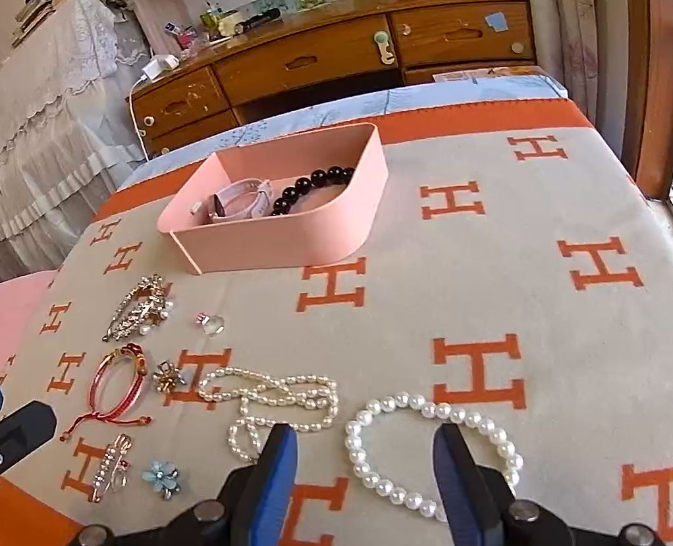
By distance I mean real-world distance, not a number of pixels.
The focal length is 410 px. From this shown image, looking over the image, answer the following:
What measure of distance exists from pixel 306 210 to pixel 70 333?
27.1cm

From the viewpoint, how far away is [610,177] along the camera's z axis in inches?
10.30

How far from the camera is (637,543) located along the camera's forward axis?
0.160 ft

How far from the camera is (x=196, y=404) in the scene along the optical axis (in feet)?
0.758

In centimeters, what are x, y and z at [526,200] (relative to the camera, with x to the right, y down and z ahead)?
(13.7, -5.6, 26.8)

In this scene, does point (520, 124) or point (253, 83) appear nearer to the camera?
point (520, 124)

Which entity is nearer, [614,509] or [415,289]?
[614,509]

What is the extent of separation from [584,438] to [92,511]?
293 mm

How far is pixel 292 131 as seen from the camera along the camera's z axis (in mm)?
492

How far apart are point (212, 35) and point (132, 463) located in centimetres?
149.0

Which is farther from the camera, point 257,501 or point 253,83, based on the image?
point 253,83

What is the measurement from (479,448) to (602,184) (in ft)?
0.751

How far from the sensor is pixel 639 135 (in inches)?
24.37

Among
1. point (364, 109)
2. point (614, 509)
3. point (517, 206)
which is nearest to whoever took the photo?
point (614, 509)

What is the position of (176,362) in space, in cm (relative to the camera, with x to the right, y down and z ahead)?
(-11.4, 6.0, 26.3)

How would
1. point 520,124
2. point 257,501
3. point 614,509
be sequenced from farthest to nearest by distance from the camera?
point 520,124
point 614,509
point 257,501

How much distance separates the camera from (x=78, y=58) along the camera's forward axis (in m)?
1.046

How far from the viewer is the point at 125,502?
7.61 inches

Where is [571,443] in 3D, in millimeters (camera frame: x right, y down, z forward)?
(106, 74, 146)

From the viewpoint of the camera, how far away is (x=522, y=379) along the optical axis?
177 millimetres

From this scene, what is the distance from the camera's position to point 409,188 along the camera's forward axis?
32.0 cm

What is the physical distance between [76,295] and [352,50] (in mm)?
844

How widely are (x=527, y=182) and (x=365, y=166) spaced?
0.412 ft
